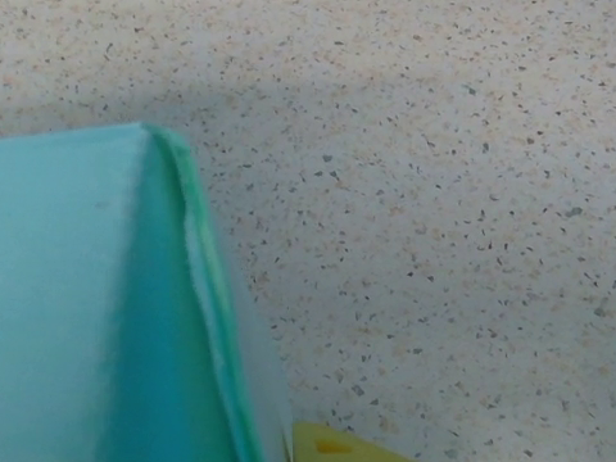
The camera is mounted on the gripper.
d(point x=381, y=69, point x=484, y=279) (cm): 11.7
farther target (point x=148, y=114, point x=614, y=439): point x=148, y=114
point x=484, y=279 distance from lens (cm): 21.1
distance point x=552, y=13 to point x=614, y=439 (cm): 20.5
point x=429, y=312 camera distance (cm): 20.6
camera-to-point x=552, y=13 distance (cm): 27.0
